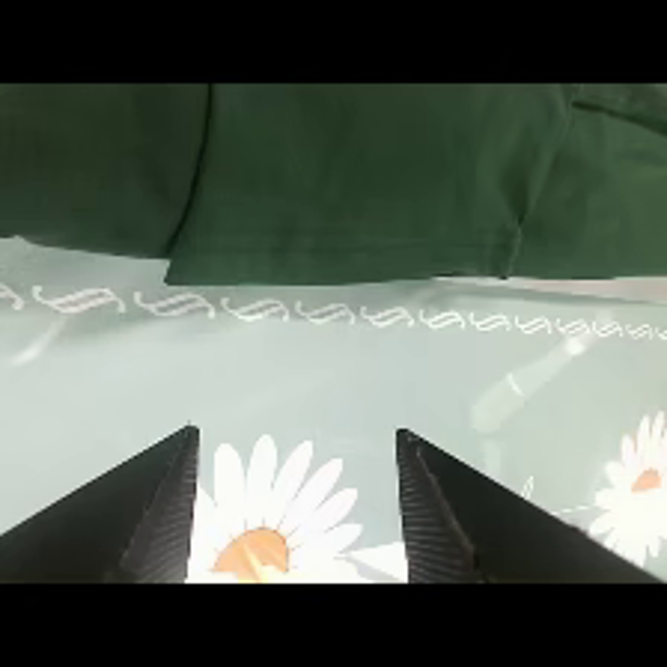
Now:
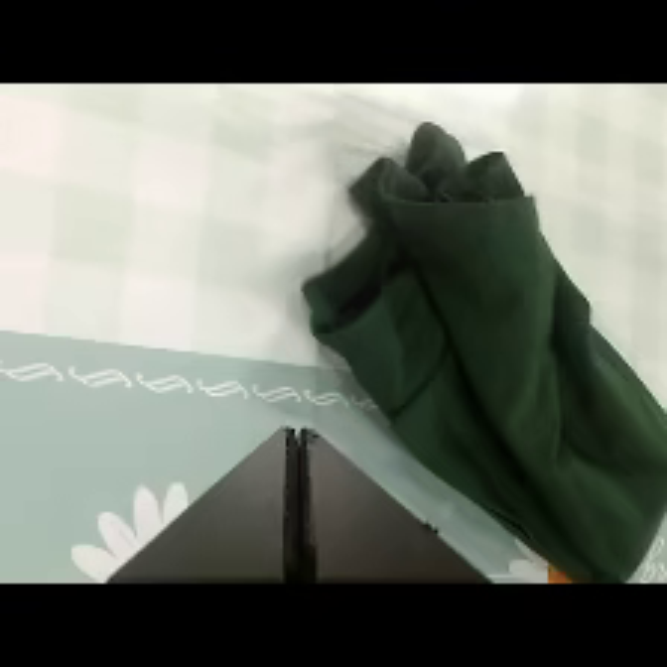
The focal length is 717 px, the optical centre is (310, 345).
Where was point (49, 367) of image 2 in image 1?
[109, 293]
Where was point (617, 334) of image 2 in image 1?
out of view
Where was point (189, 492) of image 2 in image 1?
[277, 444]
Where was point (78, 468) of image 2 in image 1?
[147, 425]
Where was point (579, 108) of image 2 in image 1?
out of view
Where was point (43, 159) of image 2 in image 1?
out of view
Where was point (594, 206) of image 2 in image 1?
out of view
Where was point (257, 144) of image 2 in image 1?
out of view
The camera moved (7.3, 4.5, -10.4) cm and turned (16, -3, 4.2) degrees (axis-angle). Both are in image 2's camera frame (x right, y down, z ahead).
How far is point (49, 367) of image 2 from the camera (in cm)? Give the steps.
Same point in image 1: (109, 293)
Lens distortion: small
With the camera's turn undone = (109, 293) rotated by (-16, 3, -4.2) degrees = (149, 508)
Shift in y = 508 - 367 = 141 px
Pixels from centre = 508 - 345 = 163 px
Depth = (focal length × move down - pixels from centre × move ahead) / shift = (717 × 4.5 - 163 × (-10.4)) / 141 = (3226.5 - (-1695.2)) / 141 = 4921.7 / 141 = 34.9 cm
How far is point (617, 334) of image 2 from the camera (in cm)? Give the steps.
Same point in image 1: out of view, so can't triangulate
Estimated depth ≈ 58.9 cm
